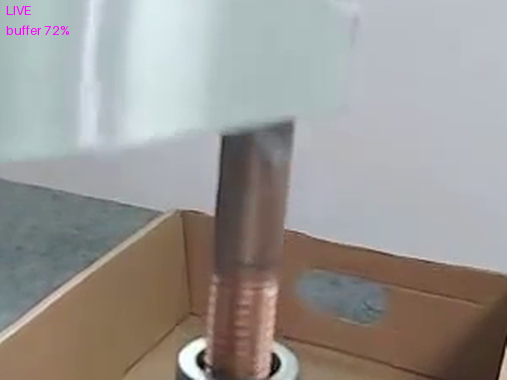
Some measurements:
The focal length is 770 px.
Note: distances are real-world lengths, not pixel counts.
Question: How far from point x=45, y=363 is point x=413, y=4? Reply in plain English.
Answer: Approximately 25.9 centimetres.

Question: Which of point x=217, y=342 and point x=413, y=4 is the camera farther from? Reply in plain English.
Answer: It's point x=413, y=4.

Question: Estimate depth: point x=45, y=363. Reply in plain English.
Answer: About 32.2 centimetres.

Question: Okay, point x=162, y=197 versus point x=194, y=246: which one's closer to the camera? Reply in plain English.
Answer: Point x=194, y=246 is closer.

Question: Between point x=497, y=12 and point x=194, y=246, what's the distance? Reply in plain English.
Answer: That's roughly 19.9 centimetres.

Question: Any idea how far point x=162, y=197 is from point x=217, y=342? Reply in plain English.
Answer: They're about 43.6 centimetres apart.

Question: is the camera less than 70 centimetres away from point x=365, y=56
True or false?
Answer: true

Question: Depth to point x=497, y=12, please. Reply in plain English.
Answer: Approximately 40.2 centimetres.

